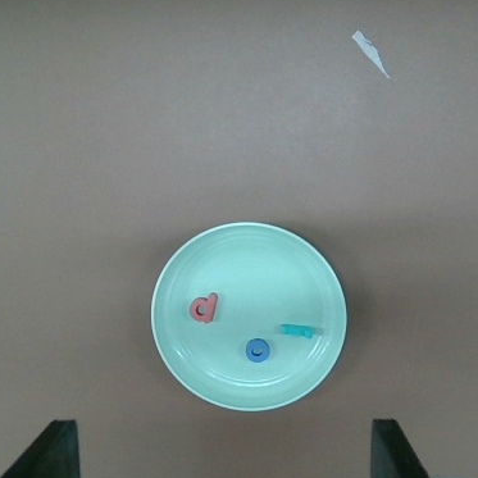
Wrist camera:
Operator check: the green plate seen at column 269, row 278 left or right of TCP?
Right.

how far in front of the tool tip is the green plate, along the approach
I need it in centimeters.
35.1 cm.

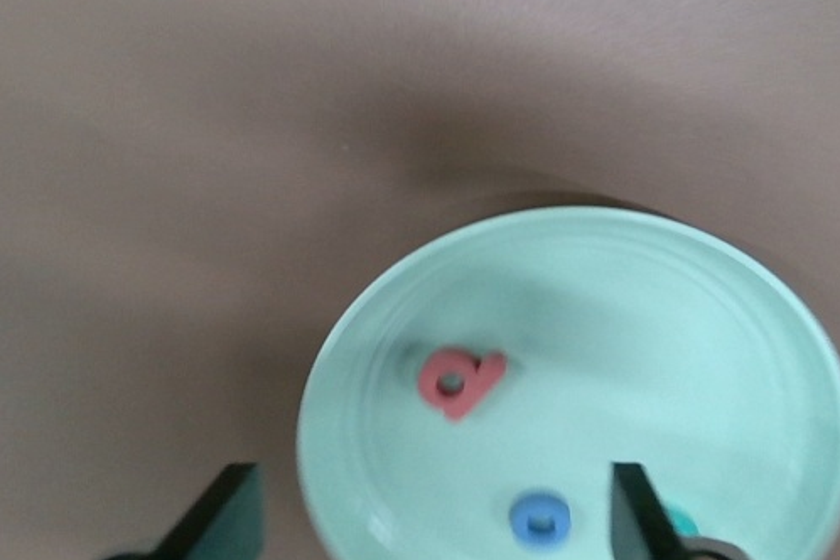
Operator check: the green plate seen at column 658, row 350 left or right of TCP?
Right.

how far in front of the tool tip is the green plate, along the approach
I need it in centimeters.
7.6 cm.

